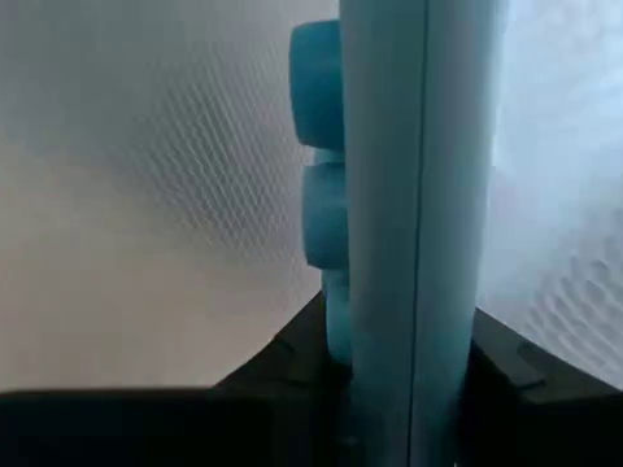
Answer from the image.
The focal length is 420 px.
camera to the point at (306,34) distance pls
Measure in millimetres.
66mm.
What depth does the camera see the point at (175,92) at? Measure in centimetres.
22.4cm.
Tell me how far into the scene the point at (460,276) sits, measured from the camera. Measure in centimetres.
5.9cm.
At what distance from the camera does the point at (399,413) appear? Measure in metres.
0.065m.
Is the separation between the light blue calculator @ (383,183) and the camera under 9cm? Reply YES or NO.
YES.
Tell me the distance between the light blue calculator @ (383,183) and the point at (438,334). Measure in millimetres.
24mm.
